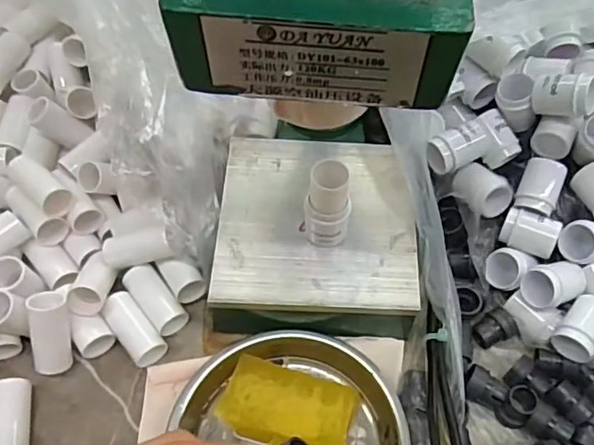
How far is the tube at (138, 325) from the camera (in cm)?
34.7
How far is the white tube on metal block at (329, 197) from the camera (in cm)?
31.8
